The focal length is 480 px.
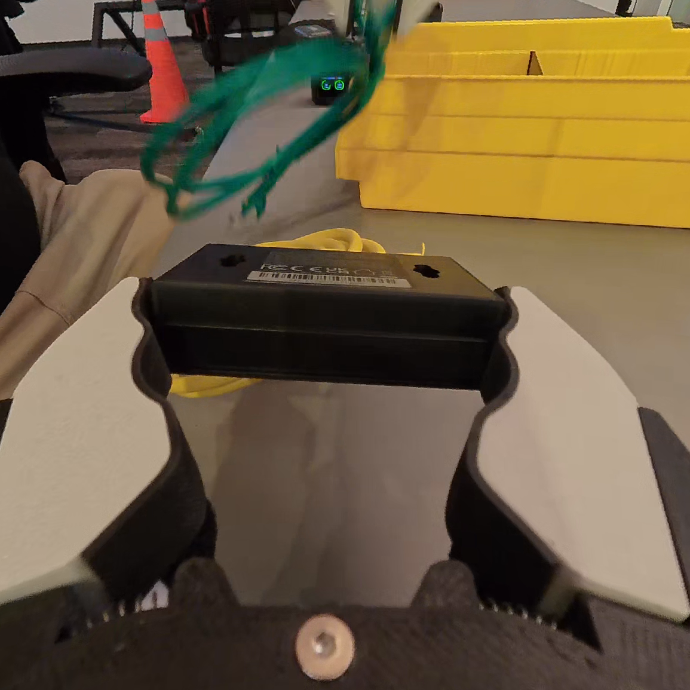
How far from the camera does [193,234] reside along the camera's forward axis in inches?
14.32

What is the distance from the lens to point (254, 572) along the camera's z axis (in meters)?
0.180

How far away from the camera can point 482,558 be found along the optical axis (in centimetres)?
7.4

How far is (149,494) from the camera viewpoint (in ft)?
0.224

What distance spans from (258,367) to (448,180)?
0.957ft

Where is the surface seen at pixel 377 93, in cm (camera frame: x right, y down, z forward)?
(2.1, -17.2, 31.9)

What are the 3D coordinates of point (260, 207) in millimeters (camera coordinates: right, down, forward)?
(-54, -87, 291)

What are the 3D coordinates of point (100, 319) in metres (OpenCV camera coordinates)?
(-0.053, -0.006, 0.101)

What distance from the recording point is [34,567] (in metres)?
0.059

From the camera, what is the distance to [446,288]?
0.388 ft

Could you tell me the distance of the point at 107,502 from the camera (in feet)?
0.219

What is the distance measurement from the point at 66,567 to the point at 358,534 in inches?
5.65

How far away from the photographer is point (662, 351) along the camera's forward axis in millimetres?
263

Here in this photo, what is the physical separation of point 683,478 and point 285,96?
0.674 metres

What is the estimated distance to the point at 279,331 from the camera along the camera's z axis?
0.113 meters
